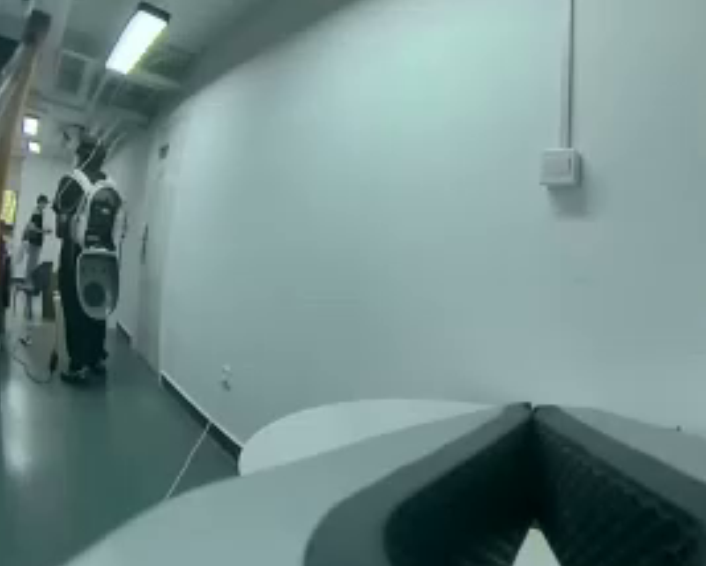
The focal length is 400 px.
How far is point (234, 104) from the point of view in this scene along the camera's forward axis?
2.573 meters

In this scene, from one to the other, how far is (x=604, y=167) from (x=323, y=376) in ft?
4.044

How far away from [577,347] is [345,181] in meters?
1.034

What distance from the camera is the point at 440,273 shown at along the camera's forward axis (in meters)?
1.126

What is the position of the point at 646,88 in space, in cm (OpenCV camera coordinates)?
(61.7, -42.7, 63.6)

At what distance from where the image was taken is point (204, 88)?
3201mm

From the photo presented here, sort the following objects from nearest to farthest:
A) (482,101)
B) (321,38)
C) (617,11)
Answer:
(617,11) → (482,101) → (321,38)

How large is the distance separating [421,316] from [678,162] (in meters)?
0.811

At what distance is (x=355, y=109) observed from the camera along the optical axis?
1.490 metres

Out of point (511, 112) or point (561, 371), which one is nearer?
point (561, 371)

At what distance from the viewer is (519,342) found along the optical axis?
0.920m

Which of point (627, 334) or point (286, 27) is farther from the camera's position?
point (286, 27)

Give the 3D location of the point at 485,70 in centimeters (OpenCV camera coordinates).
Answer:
(34.4, -61.5, 100.4)

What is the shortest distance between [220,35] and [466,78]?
2.879 metres

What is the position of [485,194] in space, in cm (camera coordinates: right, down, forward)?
(33.9, -23.2, 100.3)

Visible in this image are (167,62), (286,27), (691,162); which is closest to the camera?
(691,162)

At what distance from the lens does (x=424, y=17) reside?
1.224 m

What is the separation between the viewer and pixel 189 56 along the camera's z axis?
365.5 cm

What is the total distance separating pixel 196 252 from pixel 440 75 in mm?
2167

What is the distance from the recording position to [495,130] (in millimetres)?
975

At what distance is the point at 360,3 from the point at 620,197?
1463mm

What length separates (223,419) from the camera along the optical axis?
241.9 centimetres

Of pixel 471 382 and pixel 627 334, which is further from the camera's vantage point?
pixel 471 382
